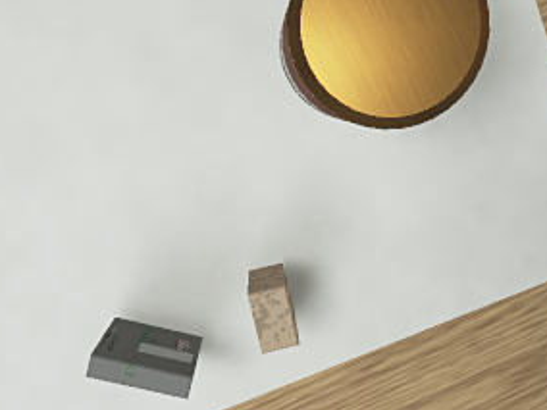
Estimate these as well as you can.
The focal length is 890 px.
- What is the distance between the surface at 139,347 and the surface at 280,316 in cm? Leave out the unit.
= 6.3
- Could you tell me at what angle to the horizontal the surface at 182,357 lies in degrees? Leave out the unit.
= 90
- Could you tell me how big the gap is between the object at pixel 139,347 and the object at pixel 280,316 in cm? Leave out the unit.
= 2.8
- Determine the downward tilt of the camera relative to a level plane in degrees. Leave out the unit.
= 83
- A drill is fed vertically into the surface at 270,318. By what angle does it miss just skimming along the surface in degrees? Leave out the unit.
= 90
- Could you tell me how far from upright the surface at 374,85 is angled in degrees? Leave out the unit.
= 90
